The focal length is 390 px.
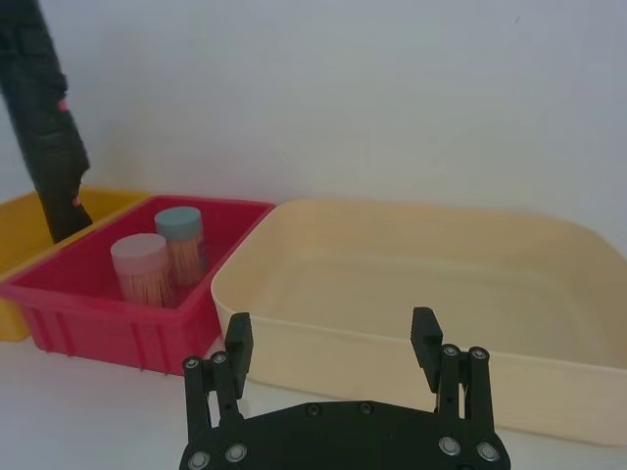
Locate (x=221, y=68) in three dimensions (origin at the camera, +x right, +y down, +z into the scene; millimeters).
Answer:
(-114, -205, 468)

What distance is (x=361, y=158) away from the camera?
47.9 cm

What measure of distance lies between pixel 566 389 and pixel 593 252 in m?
0.211

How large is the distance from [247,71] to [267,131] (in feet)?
0.244

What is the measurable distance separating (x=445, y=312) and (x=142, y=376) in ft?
0.995

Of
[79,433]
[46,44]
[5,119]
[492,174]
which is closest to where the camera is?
[79,433]

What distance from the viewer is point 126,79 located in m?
0.500

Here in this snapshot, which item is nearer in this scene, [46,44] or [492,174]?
[46,44]

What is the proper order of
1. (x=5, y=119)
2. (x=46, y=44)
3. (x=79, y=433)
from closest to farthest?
(x=79, y=433)
(x=46, y=44)
(x=5, y=119)

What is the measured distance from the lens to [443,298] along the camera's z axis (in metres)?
0.430

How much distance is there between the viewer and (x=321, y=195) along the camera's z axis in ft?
1.681

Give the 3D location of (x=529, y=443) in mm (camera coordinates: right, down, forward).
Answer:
(157, 152, 279)

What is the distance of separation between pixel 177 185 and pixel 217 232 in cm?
10.2

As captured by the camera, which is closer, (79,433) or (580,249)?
(79,433)

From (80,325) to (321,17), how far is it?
39.0cm

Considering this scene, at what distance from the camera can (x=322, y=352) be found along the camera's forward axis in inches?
11.00

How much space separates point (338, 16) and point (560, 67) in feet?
0.773

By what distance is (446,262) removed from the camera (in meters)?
0.478

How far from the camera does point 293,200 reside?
0.525 meters

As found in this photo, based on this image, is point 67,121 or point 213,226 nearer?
point 67,121

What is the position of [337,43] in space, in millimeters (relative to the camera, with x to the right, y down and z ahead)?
(24, -214, 426)

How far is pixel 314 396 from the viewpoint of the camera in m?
0.314

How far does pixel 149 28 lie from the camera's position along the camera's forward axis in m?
0.465
